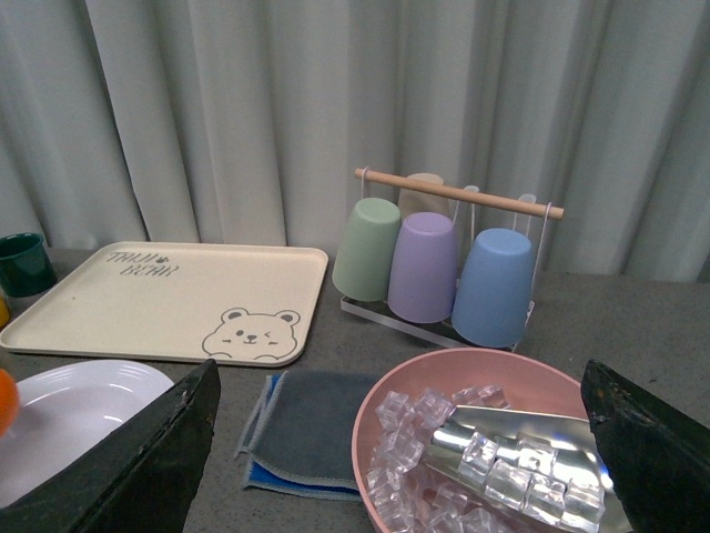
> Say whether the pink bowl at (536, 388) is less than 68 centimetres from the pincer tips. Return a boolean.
True
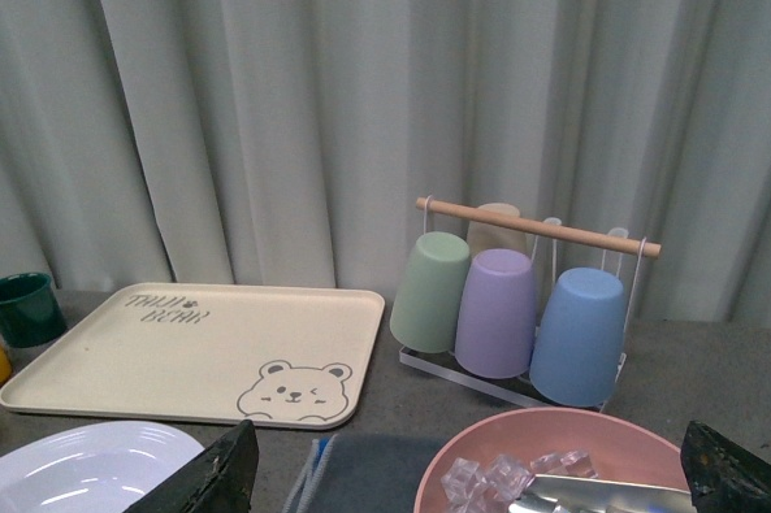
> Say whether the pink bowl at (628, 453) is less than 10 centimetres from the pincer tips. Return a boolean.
False
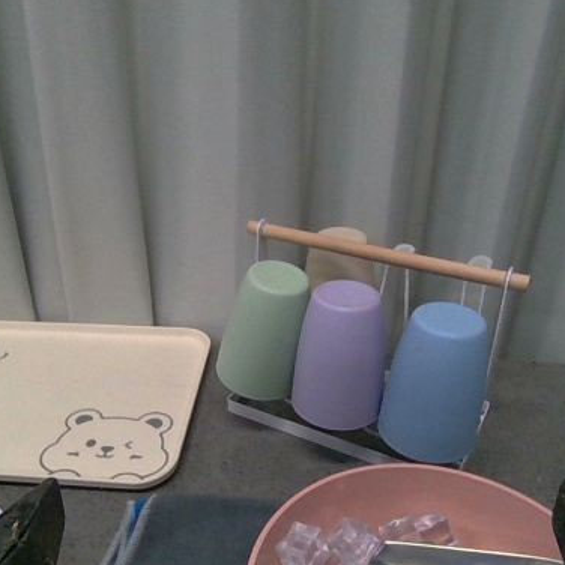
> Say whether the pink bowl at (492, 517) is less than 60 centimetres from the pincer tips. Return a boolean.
True
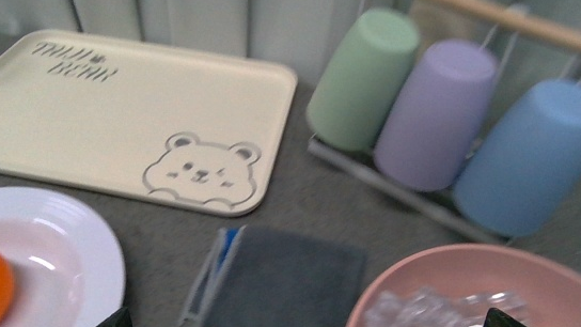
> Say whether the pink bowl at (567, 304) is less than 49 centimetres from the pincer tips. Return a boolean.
True
